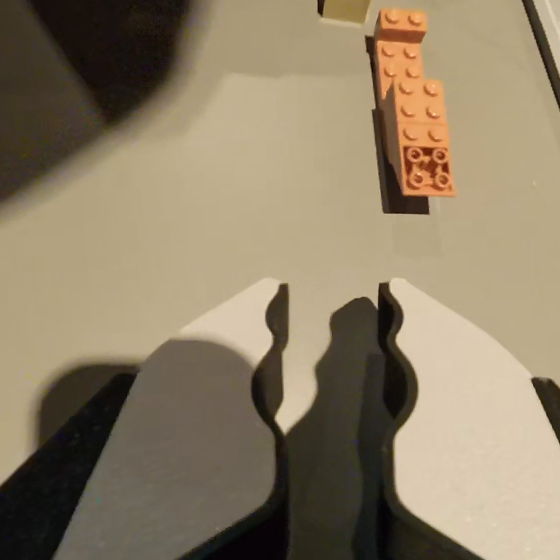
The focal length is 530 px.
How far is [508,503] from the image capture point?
0.219 feet

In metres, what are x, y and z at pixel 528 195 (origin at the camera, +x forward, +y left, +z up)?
(0.179, -0.088, 0.029)

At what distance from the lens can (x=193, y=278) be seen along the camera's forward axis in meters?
0.16

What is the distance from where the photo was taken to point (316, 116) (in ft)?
0.61

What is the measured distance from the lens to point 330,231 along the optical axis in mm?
170

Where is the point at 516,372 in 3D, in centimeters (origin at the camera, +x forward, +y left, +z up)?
(9.1, -4.3, -1.7)

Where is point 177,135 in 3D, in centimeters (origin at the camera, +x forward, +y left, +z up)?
(17.9, 3.1, 4.5)

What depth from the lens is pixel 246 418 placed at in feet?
0.28

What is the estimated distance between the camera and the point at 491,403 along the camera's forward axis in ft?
0.28

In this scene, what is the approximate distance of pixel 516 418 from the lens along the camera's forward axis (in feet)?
0.27

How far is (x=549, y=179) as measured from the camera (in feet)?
0.60

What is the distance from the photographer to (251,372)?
0.09 metres
